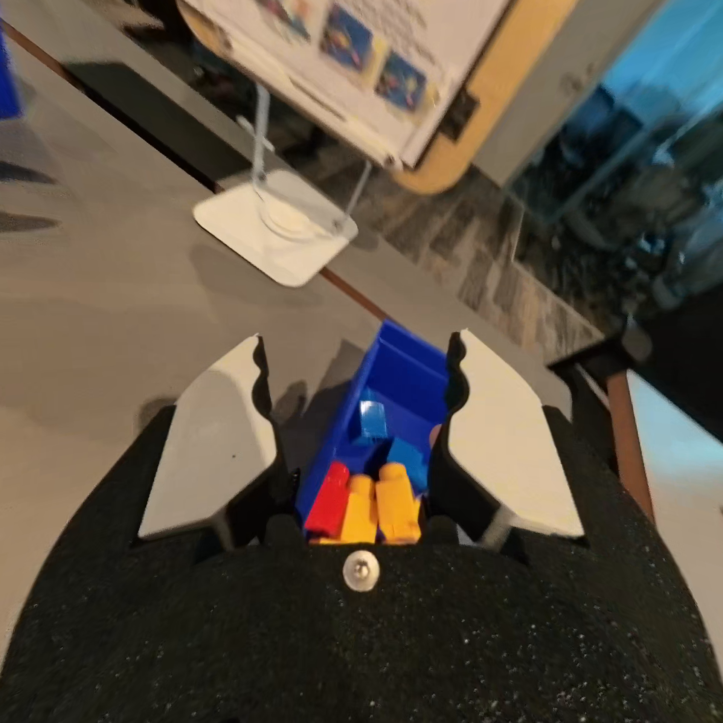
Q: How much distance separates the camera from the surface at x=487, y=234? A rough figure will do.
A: Close to 98 inches.
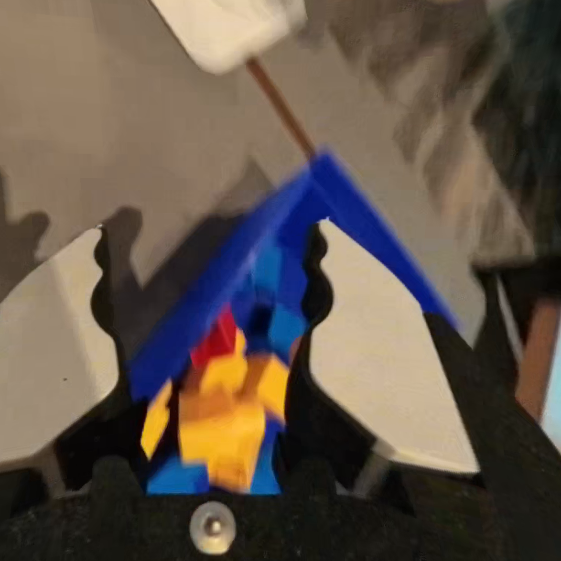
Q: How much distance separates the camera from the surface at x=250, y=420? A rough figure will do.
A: Close to 11 inches.
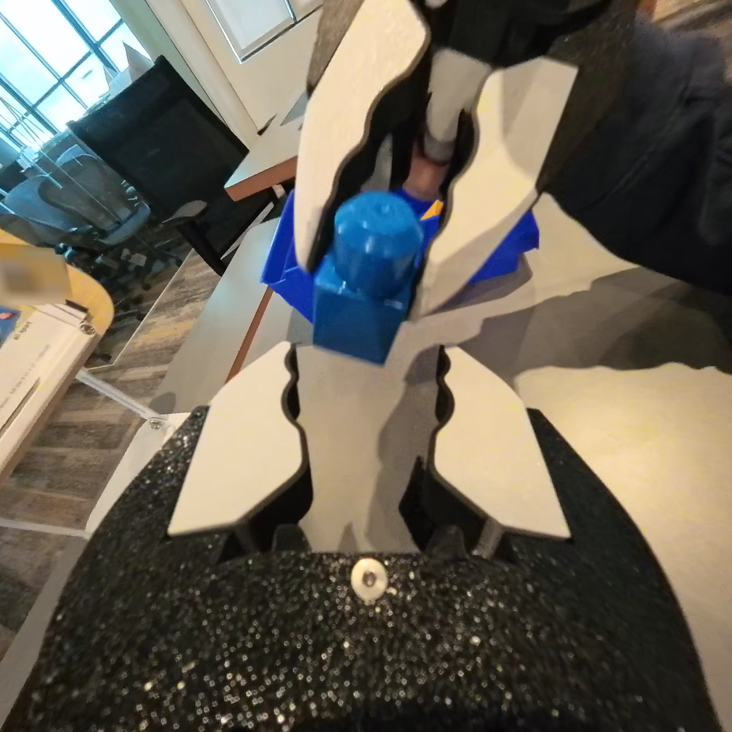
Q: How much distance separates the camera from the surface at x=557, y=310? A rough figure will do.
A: Close to 12 inches.
